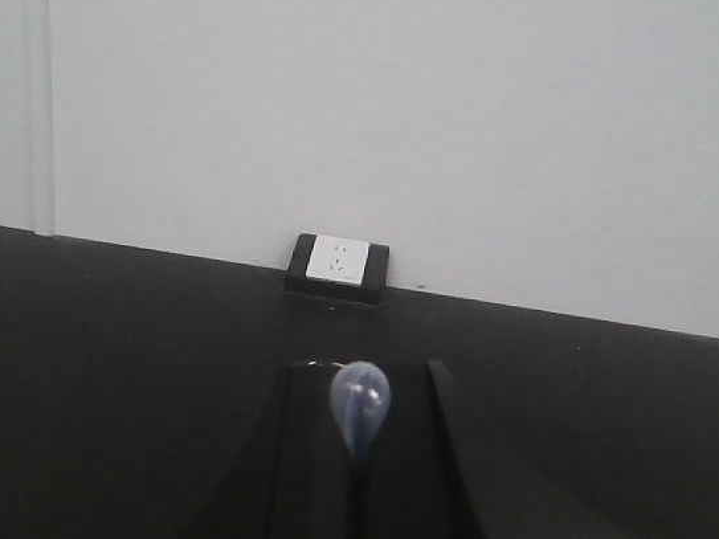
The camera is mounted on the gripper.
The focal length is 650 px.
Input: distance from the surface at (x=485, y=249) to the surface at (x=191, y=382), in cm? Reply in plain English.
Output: As the crow flies, the surface at (x=485, y=249) to the surface at (x=191, y=382) is 51.2 cm.
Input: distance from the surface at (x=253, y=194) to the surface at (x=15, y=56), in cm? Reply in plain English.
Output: As the crow flies, the surface at (x=253, y=194) to the surface at (x=15, y=56) is 43.3 cm.
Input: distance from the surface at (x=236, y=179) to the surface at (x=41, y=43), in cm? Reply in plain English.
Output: As the crow flies, the surface at (x=236, y=179) to the surface at (x=41, y=43) is 36.7 cm.
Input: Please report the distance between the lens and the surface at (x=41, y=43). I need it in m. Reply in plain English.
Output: The surface at (x=41, y=43) sits 1.006 m from the camera.
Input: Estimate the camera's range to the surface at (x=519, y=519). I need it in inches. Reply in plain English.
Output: The depth of the surface at (x=519, y=519) is 3.0 in.
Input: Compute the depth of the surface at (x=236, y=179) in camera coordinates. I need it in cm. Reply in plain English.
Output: From the viewpoint of this photo, the surface at (x=236, y=179) is 103.5 cm away.
